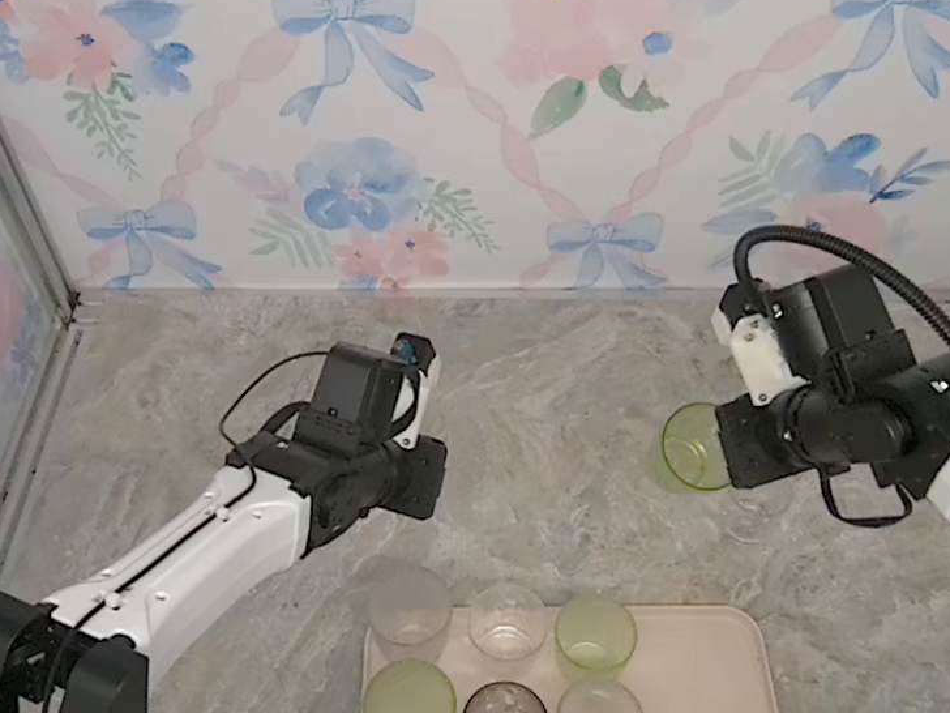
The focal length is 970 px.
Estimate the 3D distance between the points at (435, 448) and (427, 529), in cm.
23.9
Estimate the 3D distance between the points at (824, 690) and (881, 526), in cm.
34.4
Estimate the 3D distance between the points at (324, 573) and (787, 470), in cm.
49.1
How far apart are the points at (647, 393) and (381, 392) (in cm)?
51.4
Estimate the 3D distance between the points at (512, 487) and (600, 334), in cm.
26.1
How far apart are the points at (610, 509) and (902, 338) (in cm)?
48.4
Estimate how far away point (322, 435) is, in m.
0.708
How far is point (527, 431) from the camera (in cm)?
111.6
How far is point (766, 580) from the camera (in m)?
0.995
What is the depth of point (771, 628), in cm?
96.4
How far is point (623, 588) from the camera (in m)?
0.988
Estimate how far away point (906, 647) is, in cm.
94.9
